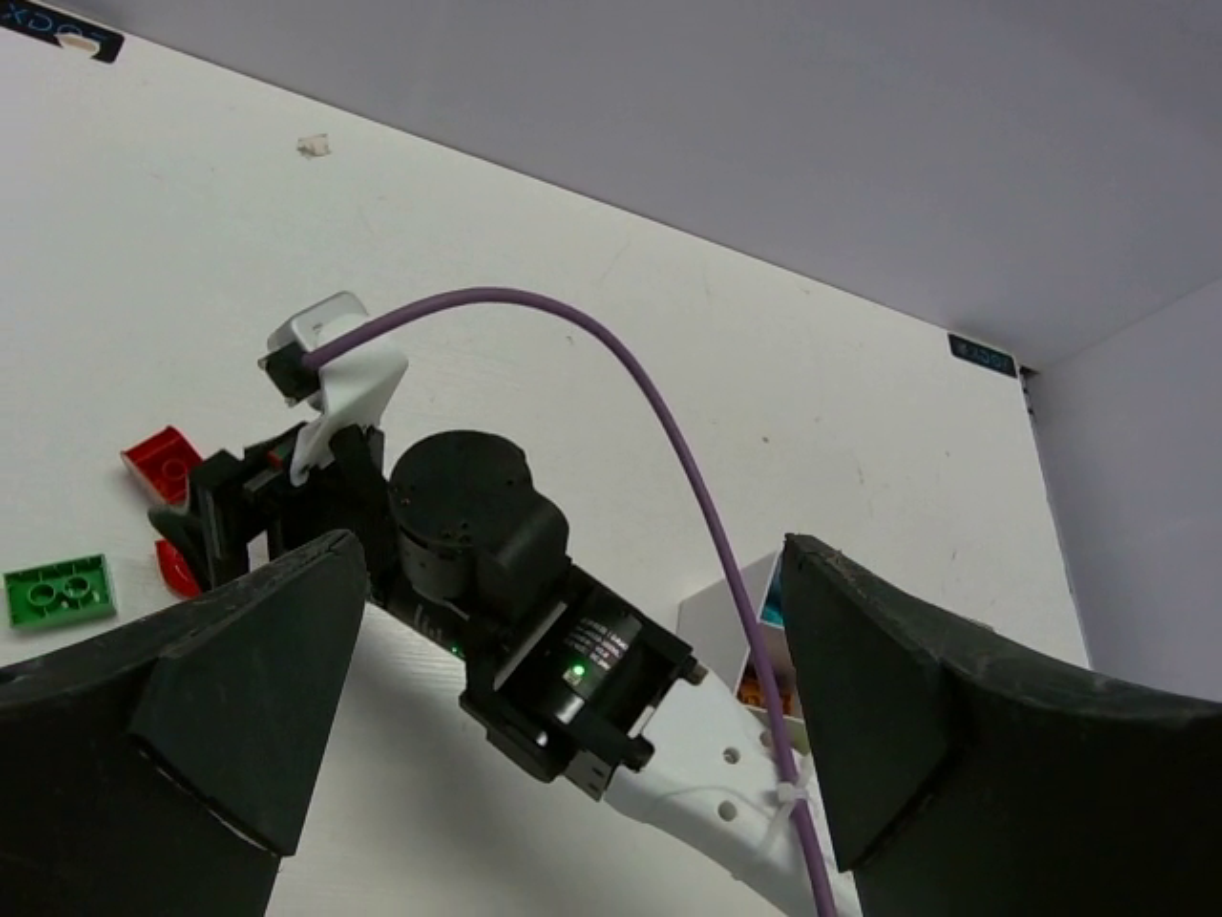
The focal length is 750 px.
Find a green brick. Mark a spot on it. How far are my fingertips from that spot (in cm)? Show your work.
Where the fingertips would meet: pixel (569, 550), depth ≈ 14.9 cm
Green brick: pixel (58, 593), depth ≈ 42.0 cm
Forward = object depth - fingertip depth = 42.0 - 14.9 = 27.1 cm
Right of the fingertips ≈ -30.0 cm
Down from the fingertips ≈ 5.5 cm
Straight-line distance = √(forward² + right² + down²) = √(27.1² + (-30.0)² + 5.5²) = 40.8 cm
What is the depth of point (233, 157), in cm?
58.9
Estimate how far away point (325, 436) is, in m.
0.34
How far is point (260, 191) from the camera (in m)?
0.59
